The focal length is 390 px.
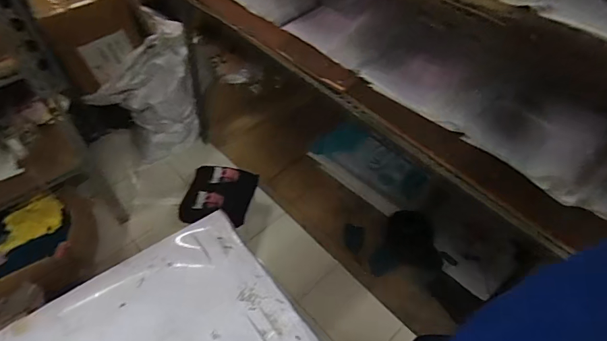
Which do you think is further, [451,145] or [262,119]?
[262,119]

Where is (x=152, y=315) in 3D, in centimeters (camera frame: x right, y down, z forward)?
(-20.3, 19.5, 52.5)

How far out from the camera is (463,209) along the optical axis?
4.968 feet

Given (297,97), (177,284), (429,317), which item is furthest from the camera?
(297,97)

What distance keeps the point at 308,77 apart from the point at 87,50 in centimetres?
78.7

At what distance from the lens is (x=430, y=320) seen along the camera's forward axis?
51.72 inches

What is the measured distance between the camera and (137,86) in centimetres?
147.8

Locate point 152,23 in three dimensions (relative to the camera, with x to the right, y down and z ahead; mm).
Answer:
(-553, -540, 1425)

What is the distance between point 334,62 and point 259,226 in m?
0.771

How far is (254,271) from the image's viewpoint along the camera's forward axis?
0.567 m

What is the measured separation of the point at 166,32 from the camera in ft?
4.756

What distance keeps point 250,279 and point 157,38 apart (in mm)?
1157

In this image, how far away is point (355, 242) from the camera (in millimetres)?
1482

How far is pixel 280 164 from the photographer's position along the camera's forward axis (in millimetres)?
1890

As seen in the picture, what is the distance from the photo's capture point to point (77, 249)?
1.318 m

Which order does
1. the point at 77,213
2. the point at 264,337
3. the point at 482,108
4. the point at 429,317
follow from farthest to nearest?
the point at 77,213
the point at 429,317
the point at 482,108
the point at 264,337

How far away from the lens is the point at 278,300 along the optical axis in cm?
53.7

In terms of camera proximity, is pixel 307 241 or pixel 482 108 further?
pixel 307 241

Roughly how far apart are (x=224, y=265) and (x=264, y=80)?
1350mm

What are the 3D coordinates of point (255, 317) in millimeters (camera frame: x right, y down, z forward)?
(-65, 197, 522)

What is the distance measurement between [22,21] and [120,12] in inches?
16.73

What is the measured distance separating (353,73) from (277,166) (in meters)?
0.908

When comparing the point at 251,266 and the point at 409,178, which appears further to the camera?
the point at 409,178
